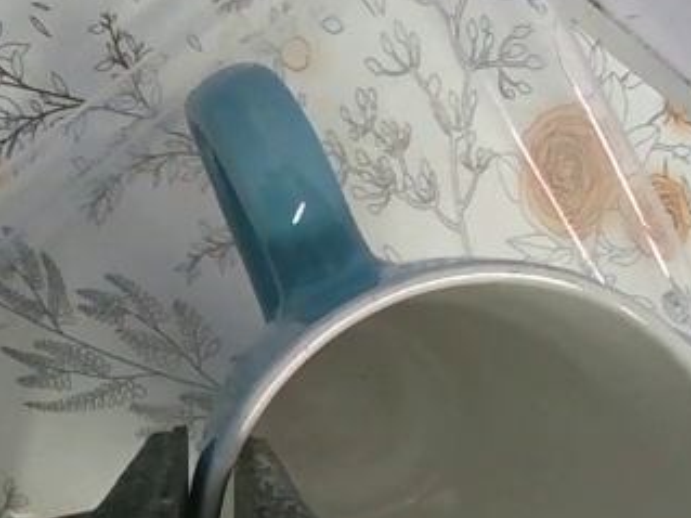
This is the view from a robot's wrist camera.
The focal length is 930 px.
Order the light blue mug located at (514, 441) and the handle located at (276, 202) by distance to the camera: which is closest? The handle, it seems.
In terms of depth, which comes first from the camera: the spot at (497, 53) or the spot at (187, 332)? The spot at (187, 332), by the look of it.
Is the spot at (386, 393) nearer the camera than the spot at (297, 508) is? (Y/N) N
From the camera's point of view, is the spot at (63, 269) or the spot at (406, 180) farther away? The spot at (406, 180) is further.
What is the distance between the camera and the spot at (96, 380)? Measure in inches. About 8.4 in.
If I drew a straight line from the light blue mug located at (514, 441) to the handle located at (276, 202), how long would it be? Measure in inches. I get 2.7 in.
